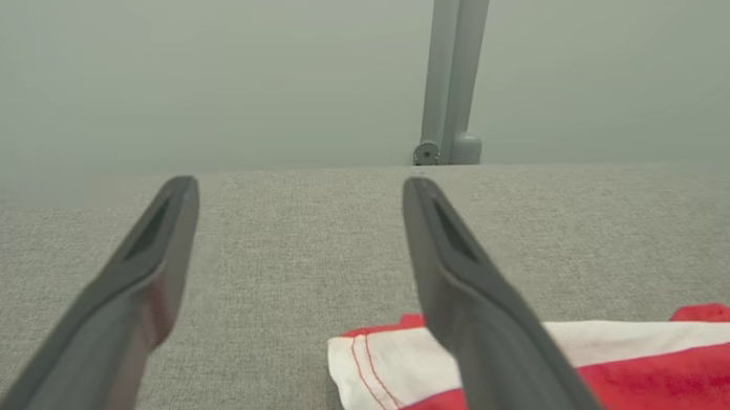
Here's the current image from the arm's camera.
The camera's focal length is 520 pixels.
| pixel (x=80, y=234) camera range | 31.8cm. |
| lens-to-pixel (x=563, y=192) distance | 39.7cm. |
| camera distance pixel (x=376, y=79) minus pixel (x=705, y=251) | 33.6cm. |
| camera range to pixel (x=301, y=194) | 37.6cm. |
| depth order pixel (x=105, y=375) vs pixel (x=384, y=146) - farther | Pixel (x=384, y=146). |
